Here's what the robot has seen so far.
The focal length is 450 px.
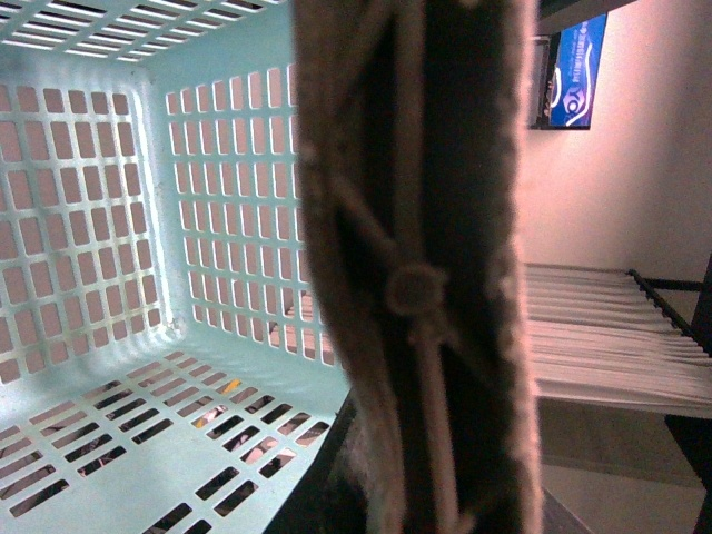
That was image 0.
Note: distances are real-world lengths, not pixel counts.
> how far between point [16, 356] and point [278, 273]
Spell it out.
Sixteen centimetres
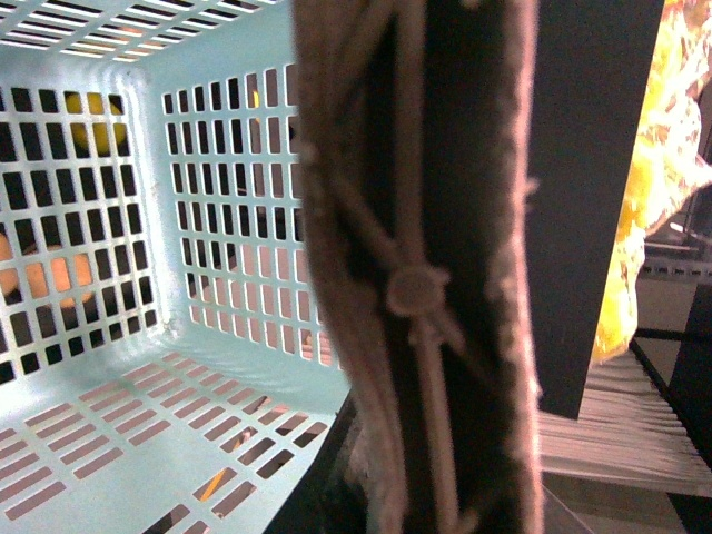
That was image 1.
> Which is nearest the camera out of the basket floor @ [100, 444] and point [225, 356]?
The basket floor @ [100, 444]
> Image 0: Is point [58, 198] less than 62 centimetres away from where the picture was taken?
Yes
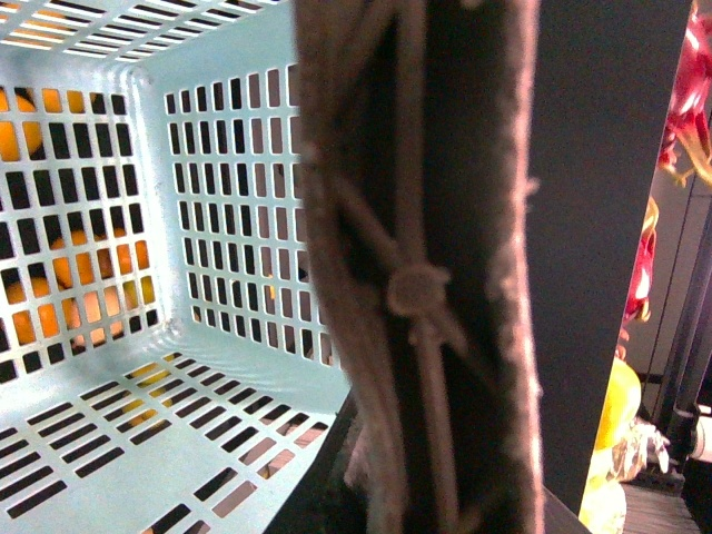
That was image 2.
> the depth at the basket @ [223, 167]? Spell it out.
Thirty centimetres
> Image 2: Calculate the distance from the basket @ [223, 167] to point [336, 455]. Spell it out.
Twenty-seven centimetres
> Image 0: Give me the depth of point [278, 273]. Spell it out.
Twenty-nine centimetres
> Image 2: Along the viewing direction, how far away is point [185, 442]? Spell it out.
Twenty-six centimetres
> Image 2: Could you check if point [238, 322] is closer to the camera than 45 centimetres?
Yes
